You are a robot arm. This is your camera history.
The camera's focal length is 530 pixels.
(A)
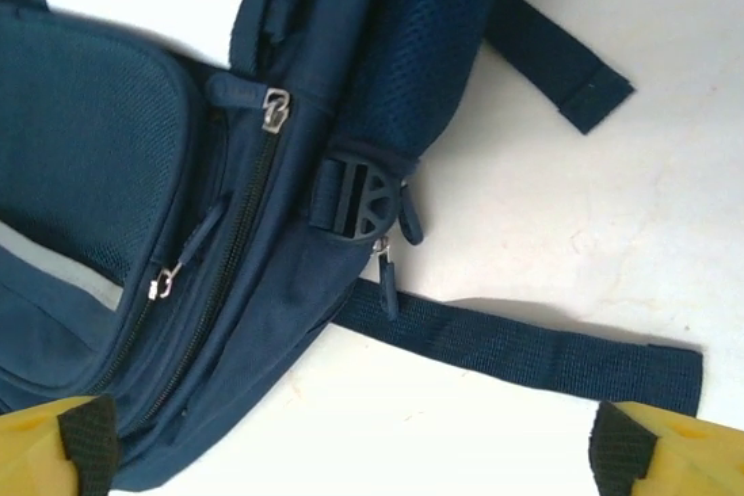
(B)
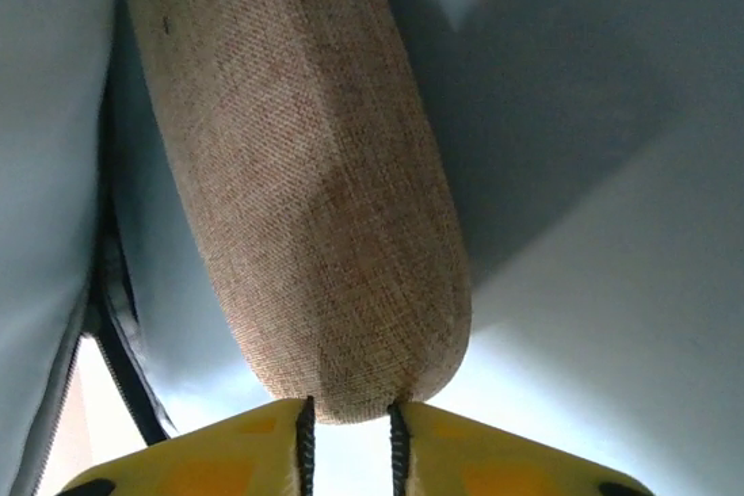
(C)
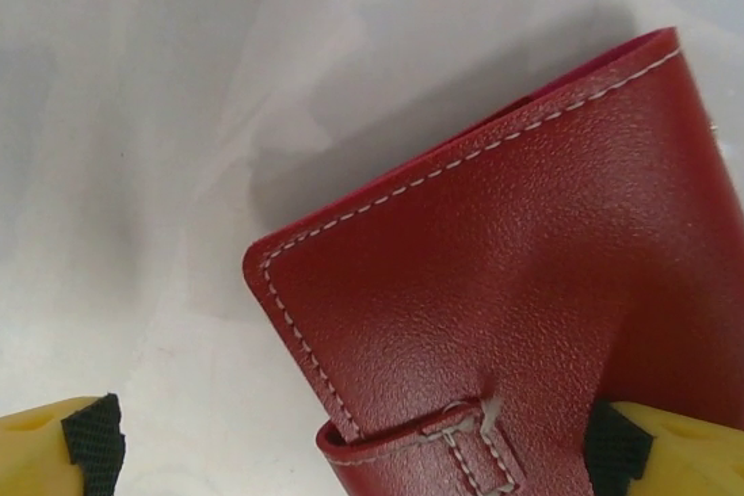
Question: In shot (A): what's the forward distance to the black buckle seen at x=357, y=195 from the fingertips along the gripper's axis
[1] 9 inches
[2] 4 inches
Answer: [2]

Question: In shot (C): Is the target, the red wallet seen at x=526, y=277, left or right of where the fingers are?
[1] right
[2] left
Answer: [1]

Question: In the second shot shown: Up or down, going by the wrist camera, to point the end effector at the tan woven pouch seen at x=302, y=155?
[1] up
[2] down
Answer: [1]

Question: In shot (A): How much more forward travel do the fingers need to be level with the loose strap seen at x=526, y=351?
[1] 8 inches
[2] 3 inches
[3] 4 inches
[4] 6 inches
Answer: [3]

